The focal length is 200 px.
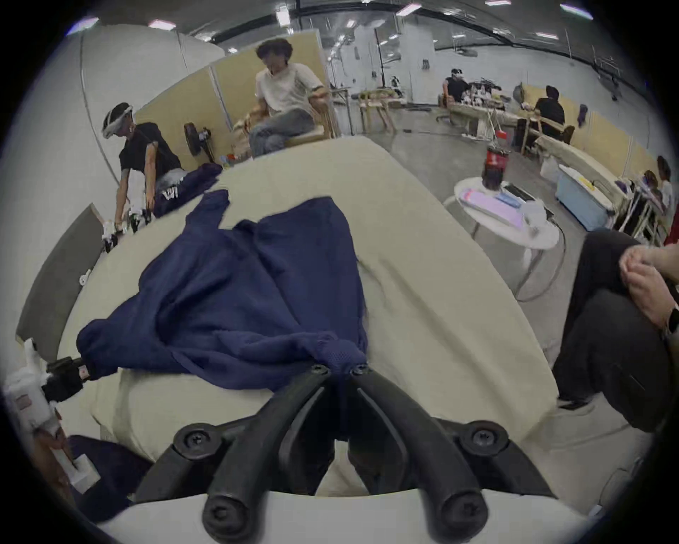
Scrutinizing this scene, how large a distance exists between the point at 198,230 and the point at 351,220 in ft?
1.136

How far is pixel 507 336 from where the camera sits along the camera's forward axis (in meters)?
0.180

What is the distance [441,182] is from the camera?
4.372ft

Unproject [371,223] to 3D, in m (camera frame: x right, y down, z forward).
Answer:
(0.056, -0.086, 0.347)

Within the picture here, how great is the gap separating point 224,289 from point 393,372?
0.257 m

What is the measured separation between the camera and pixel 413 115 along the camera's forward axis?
3826mm

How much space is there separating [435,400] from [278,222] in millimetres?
351

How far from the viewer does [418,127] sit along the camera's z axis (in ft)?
8.948

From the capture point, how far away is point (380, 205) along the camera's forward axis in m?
0.381

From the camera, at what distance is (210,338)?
22.2 centimetres

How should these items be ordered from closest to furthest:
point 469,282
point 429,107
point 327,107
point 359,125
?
1. point 469,282
2. point 327,107
3. point 359,125
4. point 429,107

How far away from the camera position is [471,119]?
2281 mm

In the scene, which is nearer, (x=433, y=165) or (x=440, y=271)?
(x=440, y=271)

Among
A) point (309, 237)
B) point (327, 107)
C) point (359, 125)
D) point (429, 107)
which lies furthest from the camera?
point (429, 107)

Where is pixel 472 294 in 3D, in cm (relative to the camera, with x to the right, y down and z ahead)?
(17.4, 2.9, 22.6)

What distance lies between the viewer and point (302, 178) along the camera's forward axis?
1.763 feet

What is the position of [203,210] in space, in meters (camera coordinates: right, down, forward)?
(-0.394, -0.178, 0.479)

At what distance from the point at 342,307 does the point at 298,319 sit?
0.171 feet

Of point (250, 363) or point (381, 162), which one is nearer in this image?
point (250, 363)

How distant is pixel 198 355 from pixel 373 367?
0.724ft

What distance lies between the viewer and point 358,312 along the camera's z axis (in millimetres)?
224

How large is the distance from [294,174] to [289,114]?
0.913 m
